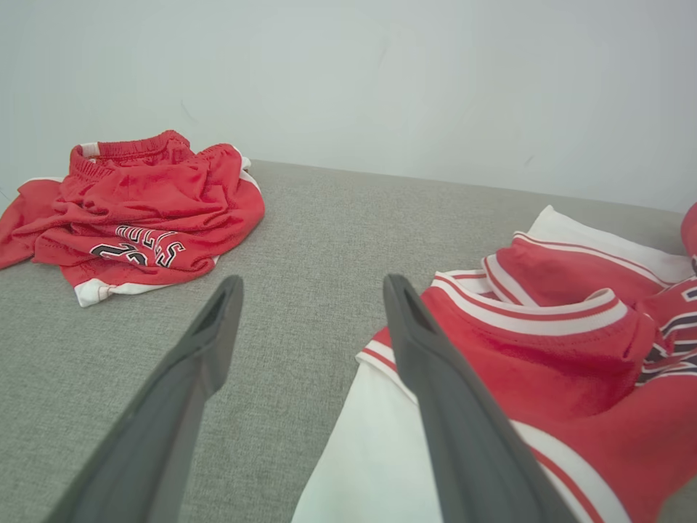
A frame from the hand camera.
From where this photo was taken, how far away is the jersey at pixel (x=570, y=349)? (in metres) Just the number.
0.19
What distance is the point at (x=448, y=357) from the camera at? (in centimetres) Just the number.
8
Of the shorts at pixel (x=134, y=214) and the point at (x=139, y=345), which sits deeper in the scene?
shorts at pixel (x=134, y=214)
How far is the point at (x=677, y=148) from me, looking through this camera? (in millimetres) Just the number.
587
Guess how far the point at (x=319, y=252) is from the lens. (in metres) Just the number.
0.27
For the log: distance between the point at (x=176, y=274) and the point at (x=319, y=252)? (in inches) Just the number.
4
